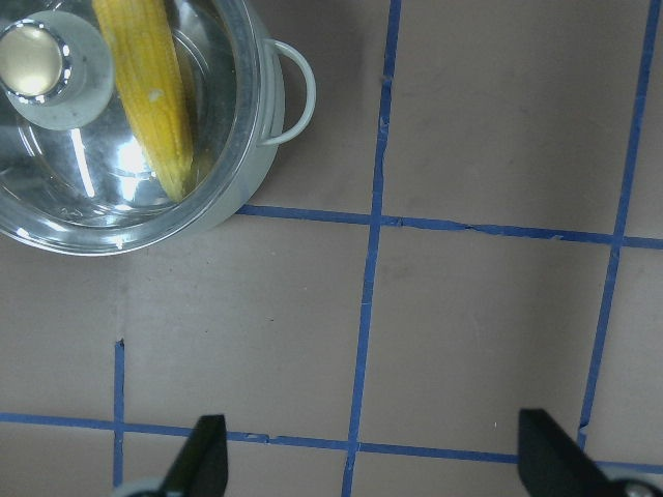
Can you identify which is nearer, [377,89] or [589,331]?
[377,89]

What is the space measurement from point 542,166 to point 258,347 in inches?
12.96

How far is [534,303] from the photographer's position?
475 millimetres

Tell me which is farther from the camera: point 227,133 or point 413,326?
point 413,326

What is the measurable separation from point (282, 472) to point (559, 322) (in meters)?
0.33

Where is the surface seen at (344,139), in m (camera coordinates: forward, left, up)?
(0.454, -0.006, 0.100)

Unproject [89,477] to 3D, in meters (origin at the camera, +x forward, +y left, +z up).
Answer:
(0.508, 0.265, -0.248)

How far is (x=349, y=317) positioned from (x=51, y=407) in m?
0.33

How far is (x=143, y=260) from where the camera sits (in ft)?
1.55

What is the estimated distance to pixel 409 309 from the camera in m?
0.48

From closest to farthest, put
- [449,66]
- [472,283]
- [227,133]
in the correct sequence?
[227,133]
[449,66]
[472,283]

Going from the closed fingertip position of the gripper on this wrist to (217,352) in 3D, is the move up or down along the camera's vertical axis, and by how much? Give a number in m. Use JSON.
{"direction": "down", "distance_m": 0.049}

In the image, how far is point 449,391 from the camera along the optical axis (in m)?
0.49

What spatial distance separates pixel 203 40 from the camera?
0.40 metres

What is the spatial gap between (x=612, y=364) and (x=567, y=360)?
0.154 feet

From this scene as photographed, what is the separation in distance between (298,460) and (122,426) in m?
0.19

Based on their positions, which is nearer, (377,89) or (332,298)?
(377,89)

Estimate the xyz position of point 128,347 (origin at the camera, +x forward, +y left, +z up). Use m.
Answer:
(0.486, 0.212, -0.104)

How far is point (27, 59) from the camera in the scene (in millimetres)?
255

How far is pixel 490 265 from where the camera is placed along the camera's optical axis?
470mm

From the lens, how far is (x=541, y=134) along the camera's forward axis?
45.1 centimetres

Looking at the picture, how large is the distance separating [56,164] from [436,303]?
1.171 ft

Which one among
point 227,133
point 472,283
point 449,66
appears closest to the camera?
point 227,133

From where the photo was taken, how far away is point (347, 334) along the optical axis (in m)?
0.48

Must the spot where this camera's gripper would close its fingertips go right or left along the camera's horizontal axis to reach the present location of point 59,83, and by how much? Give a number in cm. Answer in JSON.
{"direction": "left", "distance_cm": 16.3}

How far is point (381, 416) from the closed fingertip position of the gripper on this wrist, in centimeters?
35.6

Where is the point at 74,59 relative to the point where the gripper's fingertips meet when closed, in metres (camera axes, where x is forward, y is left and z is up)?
(0.109, 0.159, 0.165)
